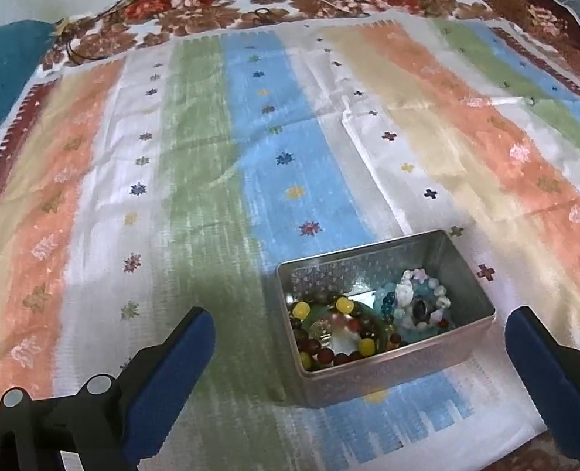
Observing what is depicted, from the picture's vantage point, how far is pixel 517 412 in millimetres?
212

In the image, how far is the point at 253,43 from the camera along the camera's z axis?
2.174 feet

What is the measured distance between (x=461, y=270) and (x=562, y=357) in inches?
7.75

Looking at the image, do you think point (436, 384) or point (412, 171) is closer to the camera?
point (436, 384)

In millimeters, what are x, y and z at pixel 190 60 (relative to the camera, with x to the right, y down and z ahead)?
(-208, -332, 627)

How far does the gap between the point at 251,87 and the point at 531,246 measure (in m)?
0.47

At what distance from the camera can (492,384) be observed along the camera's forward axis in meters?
0.23

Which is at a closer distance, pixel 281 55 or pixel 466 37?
pixel 281 55

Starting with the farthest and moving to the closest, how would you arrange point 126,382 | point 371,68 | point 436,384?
point 371,68, point 436,384, point 126,382

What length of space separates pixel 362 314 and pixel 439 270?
7.5 cm

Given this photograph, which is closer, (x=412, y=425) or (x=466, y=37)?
(x=412, y=425)

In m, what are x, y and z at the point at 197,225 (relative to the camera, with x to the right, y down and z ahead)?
(-0.099, -0.010, 0.374)

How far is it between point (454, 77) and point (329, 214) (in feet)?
1.38

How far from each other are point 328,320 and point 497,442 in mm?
167

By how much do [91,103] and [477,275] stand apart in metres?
0.66

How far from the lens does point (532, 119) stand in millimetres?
483

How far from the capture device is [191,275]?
33.2 cm

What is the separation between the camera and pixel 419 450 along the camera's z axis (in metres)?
0.21

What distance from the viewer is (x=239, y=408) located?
250mm

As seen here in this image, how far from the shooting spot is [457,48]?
66.0 centimetres

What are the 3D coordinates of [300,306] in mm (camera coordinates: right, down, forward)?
(7, 56, 280)

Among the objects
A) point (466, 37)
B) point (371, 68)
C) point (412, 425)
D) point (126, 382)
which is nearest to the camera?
point (126, 382)

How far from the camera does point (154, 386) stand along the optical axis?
3.11 inches
